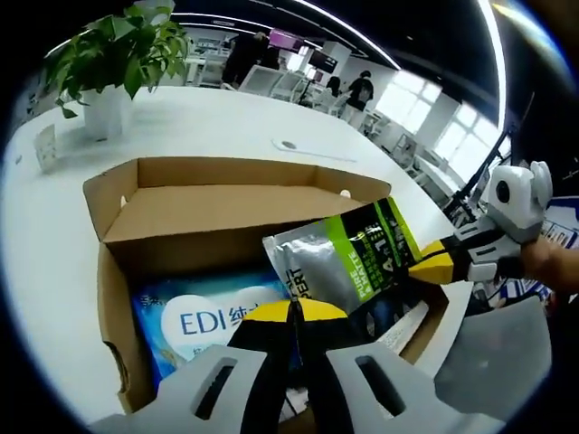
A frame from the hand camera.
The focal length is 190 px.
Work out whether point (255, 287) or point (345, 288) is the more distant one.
point (255, 287)
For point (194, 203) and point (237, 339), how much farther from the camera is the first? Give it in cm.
about 9.6 centimeters
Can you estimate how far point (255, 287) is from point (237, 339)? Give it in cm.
about 9.4 centimeters
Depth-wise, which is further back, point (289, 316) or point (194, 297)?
point (194, 297)
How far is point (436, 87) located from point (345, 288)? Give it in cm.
about 597.1 centimeters
